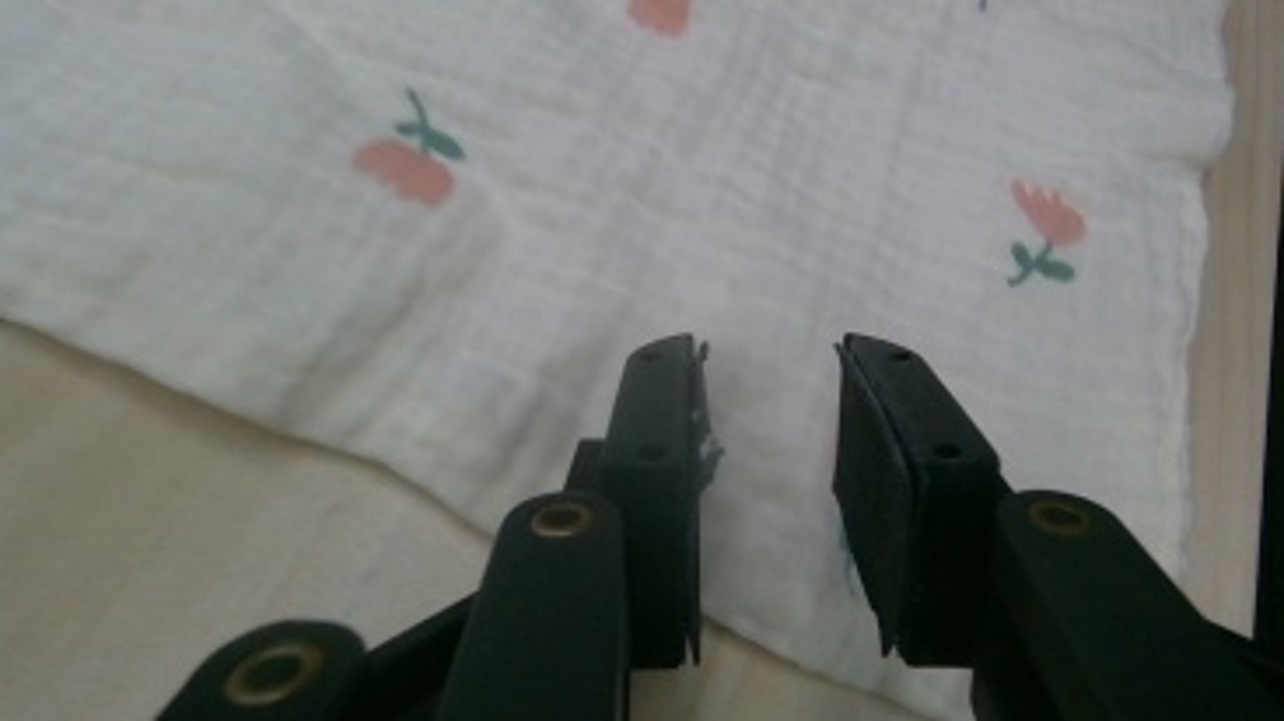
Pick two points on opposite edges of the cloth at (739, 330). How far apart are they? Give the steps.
Real size: about 21.4 cm
Endpoints: (47, 330), (1191, 330)
Size in pixels = 1191 - 47 = 1144 px
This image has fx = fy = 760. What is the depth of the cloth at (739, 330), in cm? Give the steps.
Distance from the camera = focal length * real size / size in pixels = 760 * 21.4 / 1144 = 14.2 cm
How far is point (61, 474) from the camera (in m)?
0.11
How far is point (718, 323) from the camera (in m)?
0.14
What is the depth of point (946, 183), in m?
0.17
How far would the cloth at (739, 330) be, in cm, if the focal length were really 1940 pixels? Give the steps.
Distance from the camera = focal length * real size / size in pixels = 1940 * 21.4 / 1144 = 36.3 cm
